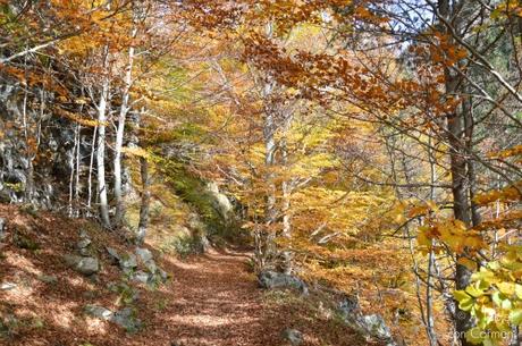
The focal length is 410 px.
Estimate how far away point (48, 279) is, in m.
7.50
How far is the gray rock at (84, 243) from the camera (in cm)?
914.1
